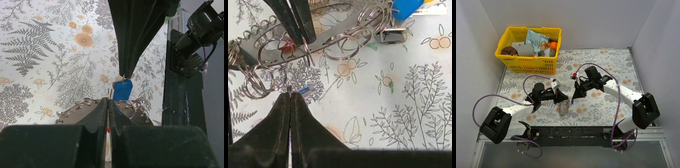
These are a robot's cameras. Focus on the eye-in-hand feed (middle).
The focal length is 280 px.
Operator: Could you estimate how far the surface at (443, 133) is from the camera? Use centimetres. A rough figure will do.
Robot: Roughly 26 cm.
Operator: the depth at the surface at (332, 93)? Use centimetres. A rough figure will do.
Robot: The camera is 28 cm from the surface at (332, 93).
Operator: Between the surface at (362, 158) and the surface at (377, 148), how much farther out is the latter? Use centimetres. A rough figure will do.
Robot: It's 24 cm farther away.
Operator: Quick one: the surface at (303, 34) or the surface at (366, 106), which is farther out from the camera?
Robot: The surface at (366, 106) is further away.
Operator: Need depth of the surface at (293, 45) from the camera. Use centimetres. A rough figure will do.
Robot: 17 cm.
